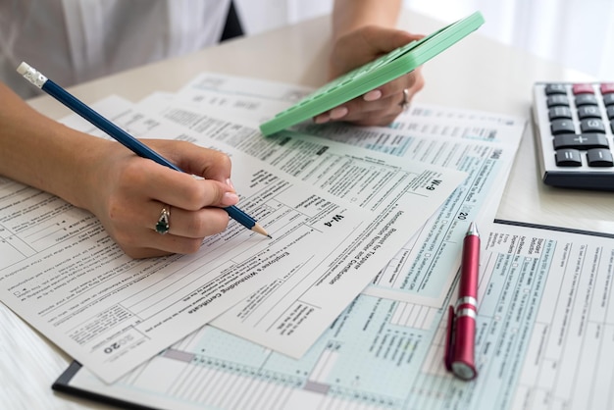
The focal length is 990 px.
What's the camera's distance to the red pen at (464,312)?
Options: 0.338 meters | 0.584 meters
0.584 meters
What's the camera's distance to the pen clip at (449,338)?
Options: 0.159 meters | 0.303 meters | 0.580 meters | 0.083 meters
0.580 meters
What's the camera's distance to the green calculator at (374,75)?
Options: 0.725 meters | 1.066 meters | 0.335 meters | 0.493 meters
0.725 meters
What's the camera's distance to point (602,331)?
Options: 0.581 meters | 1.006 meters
0.581 meters
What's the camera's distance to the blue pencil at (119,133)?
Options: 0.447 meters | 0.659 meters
0.659 meters
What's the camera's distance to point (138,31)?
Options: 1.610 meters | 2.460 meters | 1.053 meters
1.053 meters
